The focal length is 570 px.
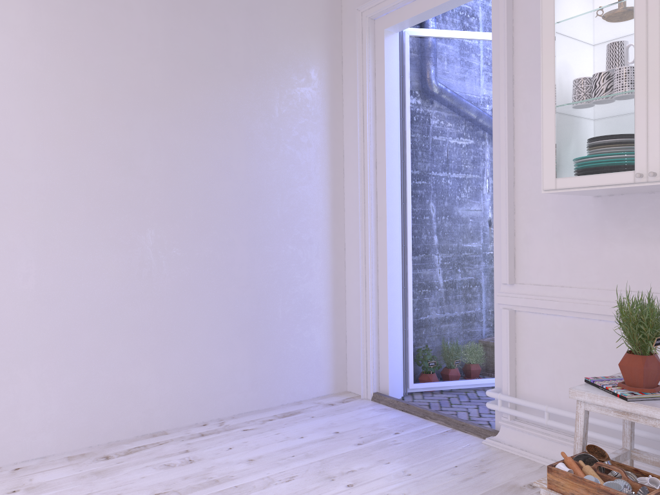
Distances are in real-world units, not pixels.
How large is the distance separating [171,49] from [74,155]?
82 centimetres

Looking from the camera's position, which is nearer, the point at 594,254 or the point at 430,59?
the point at 594,254

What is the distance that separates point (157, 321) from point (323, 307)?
1.14m

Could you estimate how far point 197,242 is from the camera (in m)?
3.31

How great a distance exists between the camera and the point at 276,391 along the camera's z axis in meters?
3.63

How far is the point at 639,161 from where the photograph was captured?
1965 mm

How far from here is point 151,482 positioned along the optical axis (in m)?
2.53

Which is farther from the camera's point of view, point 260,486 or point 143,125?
point 143,125

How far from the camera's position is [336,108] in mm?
3891

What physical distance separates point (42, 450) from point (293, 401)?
4.83 ft

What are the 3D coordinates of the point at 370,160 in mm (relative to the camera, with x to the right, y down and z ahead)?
(261, -562, 3703)

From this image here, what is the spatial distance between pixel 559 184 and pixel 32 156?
242 cm

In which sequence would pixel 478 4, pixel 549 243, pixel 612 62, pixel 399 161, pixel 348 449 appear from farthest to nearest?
pixel 478 4
pixel 399 161
pixel 348 449
pixel 549 243
pixel 612 62

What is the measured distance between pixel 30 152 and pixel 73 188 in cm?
26

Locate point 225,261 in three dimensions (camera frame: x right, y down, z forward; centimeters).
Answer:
(-62, 8, 341)

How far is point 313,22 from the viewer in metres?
3.77

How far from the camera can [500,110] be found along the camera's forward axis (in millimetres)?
2867

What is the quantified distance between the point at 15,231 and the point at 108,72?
37.2 inches

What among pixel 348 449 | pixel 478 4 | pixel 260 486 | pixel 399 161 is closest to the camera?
pixel 260 486

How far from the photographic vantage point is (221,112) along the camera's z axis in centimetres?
339

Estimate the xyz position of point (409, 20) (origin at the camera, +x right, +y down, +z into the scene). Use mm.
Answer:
(488, -1388, 3502)

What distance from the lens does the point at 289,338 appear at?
3684 millimetres
